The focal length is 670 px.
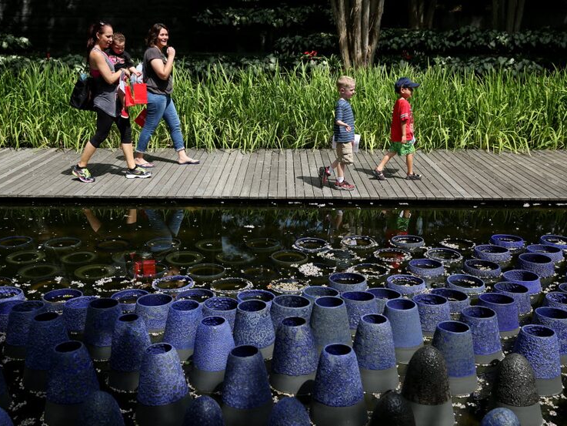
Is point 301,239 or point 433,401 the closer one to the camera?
point 433,401

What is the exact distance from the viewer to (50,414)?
318cm

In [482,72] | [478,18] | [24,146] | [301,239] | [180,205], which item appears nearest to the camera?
[301,239]

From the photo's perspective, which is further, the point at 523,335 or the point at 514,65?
the point at 514,65

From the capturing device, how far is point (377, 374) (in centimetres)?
352

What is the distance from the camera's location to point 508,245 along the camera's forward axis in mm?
5996

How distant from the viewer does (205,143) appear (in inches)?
385

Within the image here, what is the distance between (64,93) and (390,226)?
575cm

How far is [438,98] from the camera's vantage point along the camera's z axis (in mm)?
9975

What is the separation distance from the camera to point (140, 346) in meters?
3.52

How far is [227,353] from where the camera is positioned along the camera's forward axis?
351 cm

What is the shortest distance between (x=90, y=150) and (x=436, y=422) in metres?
5.80

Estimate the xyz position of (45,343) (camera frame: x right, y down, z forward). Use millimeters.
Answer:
(-1260, 687, 3528)

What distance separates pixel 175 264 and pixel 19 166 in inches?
166

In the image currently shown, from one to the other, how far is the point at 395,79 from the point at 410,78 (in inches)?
11.7

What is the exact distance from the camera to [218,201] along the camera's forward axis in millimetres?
7335

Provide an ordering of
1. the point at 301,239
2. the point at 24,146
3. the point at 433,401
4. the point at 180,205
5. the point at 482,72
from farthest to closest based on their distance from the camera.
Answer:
the point at 482,72, the point at 24,146, the point at 180,205, the point at 301,239, the point at 433,401

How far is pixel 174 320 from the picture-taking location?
12.4 ft

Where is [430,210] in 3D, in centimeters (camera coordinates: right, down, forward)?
(156, -2, 717)

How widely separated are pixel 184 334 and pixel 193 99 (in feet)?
22.2

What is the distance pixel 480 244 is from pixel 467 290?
4.68 ft

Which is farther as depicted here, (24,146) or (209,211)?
(24,146)

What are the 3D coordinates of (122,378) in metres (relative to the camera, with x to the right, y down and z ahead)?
(-0.85, 0.88, 3.55)
